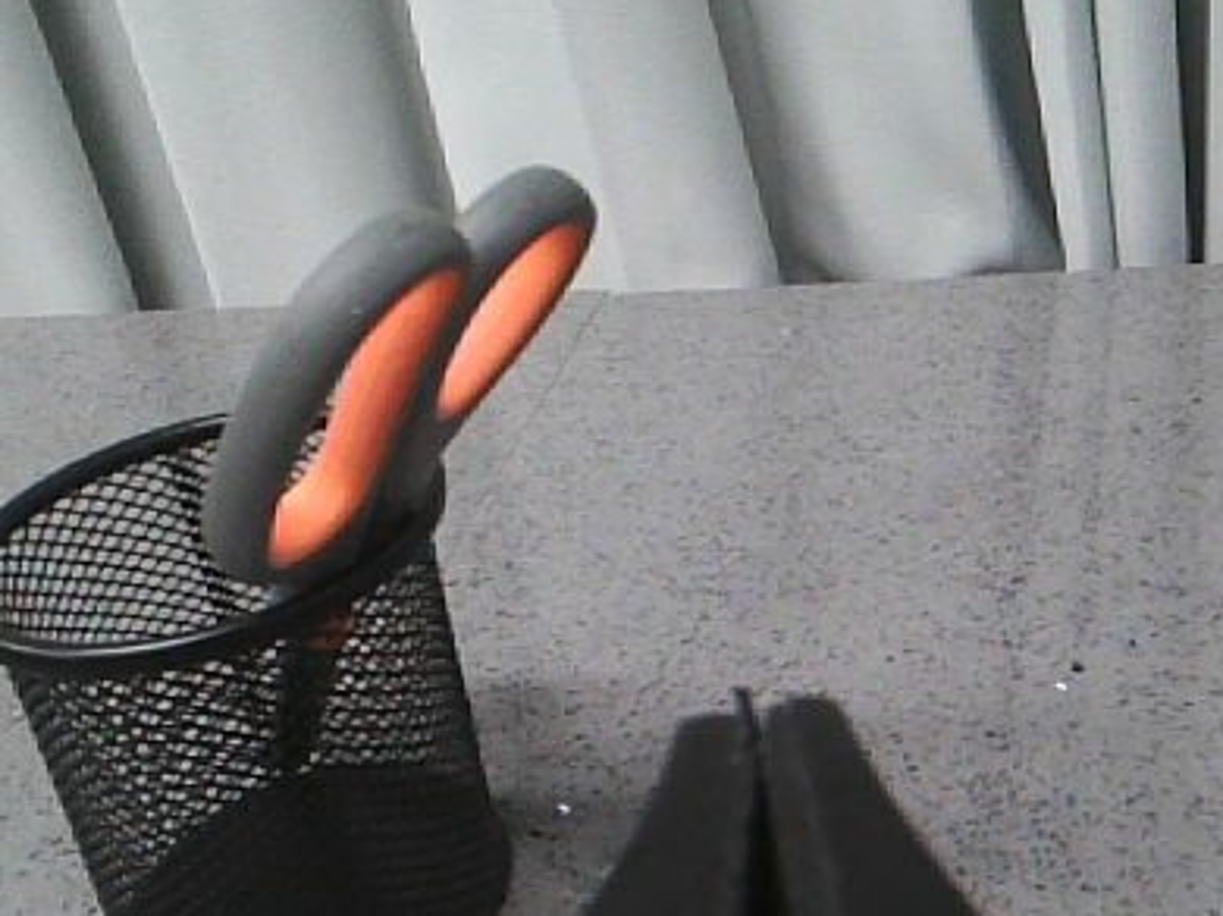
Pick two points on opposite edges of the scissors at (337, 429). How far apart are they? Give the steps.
Actual size ≈ 7.1 cm
Opposite edges: (240, 576), (505, 179)
Size in the image = sqrt((505 - 240)^2 + (576 - 179)^2) = 477 px
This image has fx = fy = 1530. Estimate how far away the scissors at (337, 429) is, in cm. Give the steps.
Depth = focal length * actual size / size in the image = 1530 * 7.1 / 477 = 22.8 cm
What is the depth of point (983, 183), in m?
0.628
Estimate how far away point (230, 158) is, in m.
0.634
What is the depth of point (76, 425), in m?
0.568
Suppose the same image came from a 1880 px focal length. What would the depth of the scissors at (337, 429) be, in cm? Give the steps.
Depth = focal length * actual size / size in the image = 1880 * 7.1 / 477 = 28.0 cm
